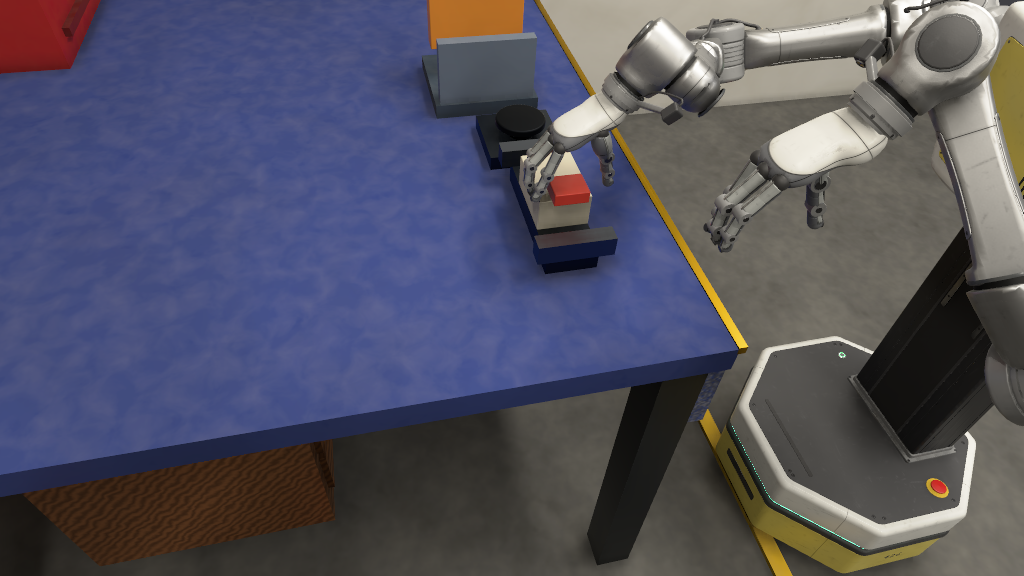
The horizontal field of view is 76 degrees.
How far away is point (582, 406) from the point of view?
192.5 cm

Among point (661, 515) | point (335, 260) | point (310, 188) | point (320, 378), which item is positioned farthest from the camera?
point (661, 515)

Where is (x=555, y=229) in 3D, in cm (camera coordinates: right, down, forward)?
(7.3, -9.8, 111.0)

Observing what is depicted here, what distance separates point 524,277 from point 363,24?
970mm

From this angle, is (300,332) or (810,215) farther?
(300,332)

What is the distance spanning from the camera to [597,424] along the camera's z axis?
1885 mm

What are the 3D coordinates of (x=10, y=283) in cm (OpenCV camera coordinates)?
(-78.0, -0.7, 102.7)

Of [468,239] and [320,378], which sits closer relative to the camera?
[320,378]

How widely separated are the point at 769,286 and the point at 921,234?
29.02 inches

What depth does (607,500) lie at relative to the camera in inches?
56.92

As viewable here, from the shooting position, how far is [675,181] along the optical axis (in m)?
2.69

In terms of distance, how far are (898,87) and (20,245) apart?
1.26 meters

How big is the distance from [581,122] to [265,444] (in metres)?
0.63

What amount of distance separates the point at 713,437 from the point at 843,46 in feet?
3.63

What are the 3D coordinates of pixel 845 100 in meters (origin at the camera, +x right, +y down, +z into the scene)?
(1.615, -0.908, 3.198)

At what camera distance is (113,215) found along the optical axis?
114.5 cm

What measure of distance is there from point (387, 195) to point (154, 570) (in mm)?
1093

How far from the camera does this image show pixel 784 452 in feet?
5.11

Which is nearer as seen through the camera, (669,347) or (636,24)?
(669,347)

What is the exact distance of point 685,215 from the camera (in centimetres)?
254.5

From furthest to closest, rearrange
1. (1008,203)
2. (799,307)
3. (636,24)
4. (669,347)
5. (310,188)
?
1. (636,24)
2. (799,307)
3. (310,188)
4. (669,347)
5. (1008,203)

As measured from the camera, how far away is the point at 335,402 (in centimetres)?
90.4

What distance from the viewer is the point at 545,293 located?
1.06 m
